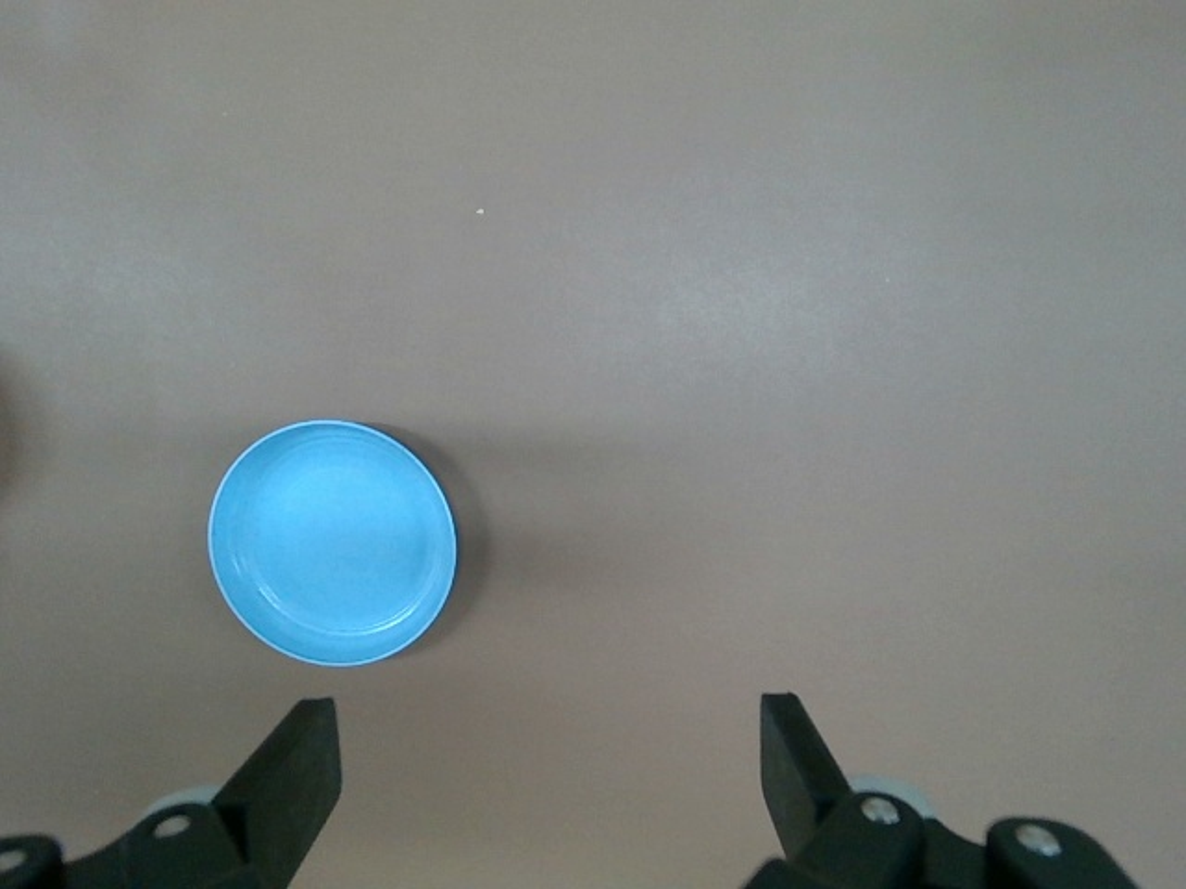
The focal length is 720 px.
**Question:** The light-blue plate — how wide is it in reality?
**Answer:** roughly 19.5 centimeters

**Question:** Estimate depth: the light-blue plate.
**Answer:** roughly 57.2 centimeters

